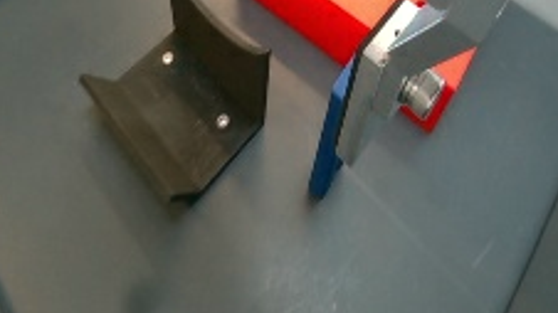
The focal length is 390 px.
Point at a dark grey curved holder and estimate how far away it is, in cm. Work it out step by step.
Pixel: (171, 117)
Endpoints: (147, 55), (238, 149)
Size in the image = √((238 − 147)² + (149 − 55)²) = 131 px
Physical size ≈ 11.6 cm
Distance from the camera = focal length × physical size / size in the image = 390 × 11.6 / 131 = 34.5 cm
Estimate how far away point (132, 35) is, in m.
0.391
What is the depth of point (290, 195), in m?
0.318
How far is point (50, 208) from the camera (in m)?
0.310
